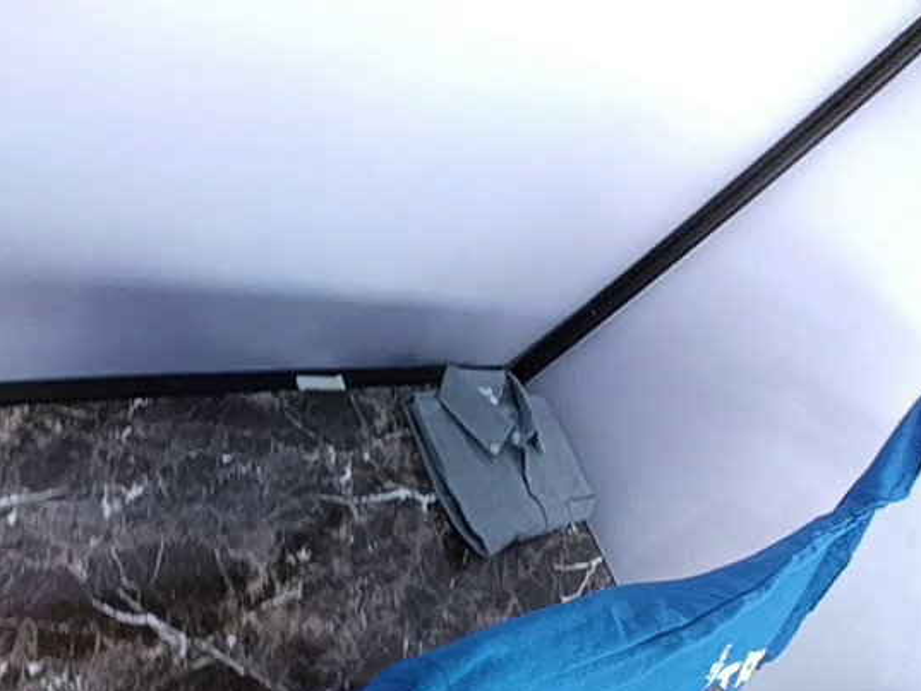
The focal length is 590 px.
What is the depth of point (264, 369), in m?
0.612
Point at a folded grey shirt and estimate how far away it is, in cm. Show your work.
Pixel: (505, 455)
Opposite edges: (451, 365), (536, 535)
Span in the image = √((536 − 451)² + (535 − 365)²) = 190 px
Physical span ≈ 23.0 cm
Distance = focal length × physical span ÷ span in the image = 590 × 23.0 ÷ 190 = 71.4 cm
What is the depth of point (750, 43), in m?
0.422
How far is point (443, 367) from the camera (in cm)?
80.1
